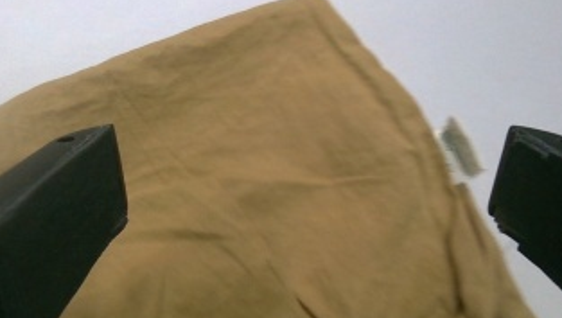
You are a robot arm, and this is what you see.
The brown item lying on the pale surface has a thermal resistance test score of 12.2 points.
### how far past the point at (115, 297) is the point at (437, 53), depth-wise
11.5 centimetres

### Estimate how far from the lens the tan garment at (259, 230) is.
14.0 centimetres

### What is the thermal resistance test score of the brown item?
Its thermal resistance test score is 12.2 points.

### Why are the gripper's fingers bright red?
They aren't red; they're black.

### How far away does the point at (374, 203) sit from the point where this was shot?
14.8 centimetres

### How far is the point at (198, 263) from where the picture was taken?
12.5 centimetres

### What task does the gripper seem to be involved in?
It seems to be handling or folding a piece of cloth laid on a flat surface.

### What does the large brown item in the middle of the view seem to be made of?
It seems to be made of soft woven fabric.

